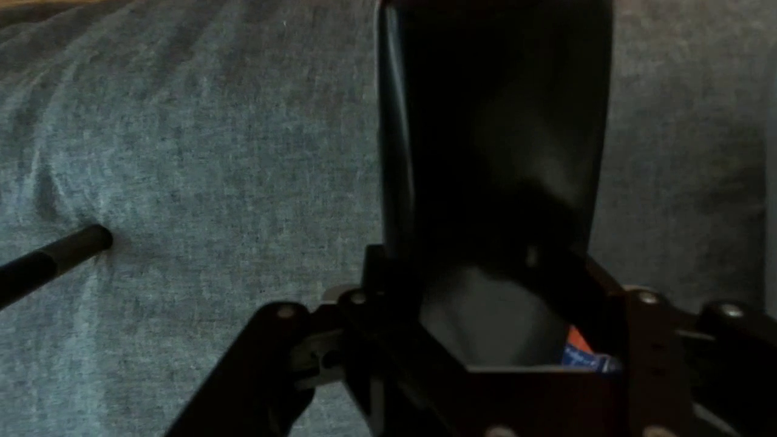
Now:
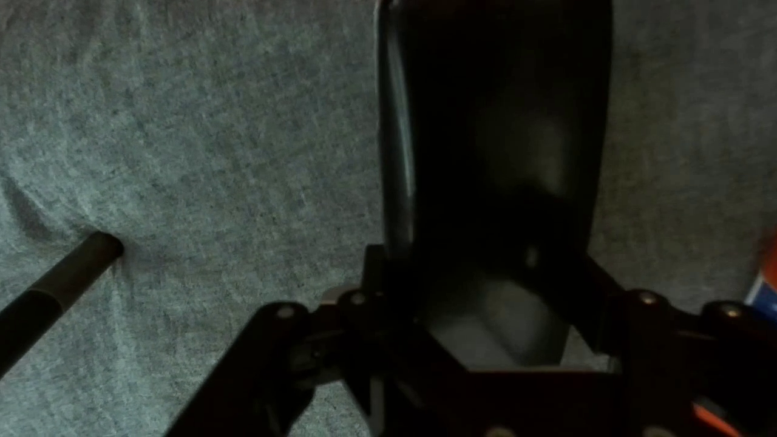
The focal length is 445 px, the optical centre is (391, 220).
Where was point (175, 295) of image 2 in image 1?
[152, 285]
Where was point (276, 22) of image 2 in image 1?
[299, 113]
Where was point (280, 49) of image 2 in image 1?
[297, 129]
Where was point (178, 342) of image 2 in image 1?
[141, 325]
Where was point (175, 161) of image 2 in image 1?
[196, 181]
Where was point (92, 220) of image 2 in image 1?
[102, 212]
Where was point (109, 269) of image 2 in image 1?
[93, 258]
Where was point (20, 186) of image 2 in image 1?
[53, 173]
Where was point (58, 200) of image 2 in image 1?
[81, 191]
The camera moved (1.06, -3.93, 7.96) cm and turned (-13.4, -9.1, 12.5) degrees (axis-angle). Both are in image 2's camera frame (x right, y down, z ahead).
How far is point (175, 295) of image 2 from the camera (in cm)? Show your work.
In image 1: (152, 285)
Lens distortion: small
With the camera's turn undone = (152, 285) rotated by (13.4, 9.1, -12.5) degrees = (246, 219)
Shift in y = 219 - 295 = -76 px
Pixels from centre = 219 - 220 = -1 px
Depth = (focal length * move down - pixels from centre * move ahead) / shift = (445 * (-3.93) - (-1) * 7.96) / (-76) = (-1748.85 - (-7.96)) / (-76) = -1740.89 / (-76) = 22.9 cm
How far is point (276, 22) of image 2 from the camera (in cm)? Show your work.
In image 1: (299, 113)
Lens distortion: small
With the camera's turn undone = (299, 113) rotated by (13.4, 9.1, -12.5) degrees = (332, 16)
Shift in x = 332 - 276 = 56 px
Pixels from centre = 332 - 391 = -59 px
Depth = (focal length * move right - pixels from centre * move ahead) / shift = (445 * 1.06 - (-59) * 7.96) / 56 = (471.7 - (-469.64)) / 56 = 941.34 / 56 = 16.8 cm
